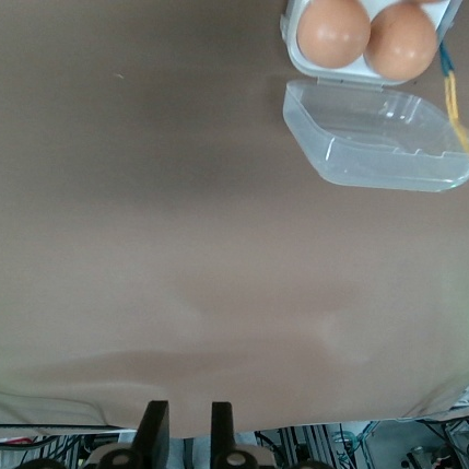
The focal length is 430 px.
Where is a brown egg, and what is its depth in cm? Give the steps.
Pixel: (333, 32)
Edges: (297, 34), (370, 34)
Size in the image = 370 - 297 = 73 px
Actual size ≈ 4.3 cm
Depth = focal length · actual size / size in the image = 430 · 4.3 / 73 = 25.3 cm
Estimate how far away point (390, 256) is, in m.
0.48
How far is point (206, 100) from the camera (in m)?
0.33
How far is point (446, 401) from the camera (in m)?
0.81
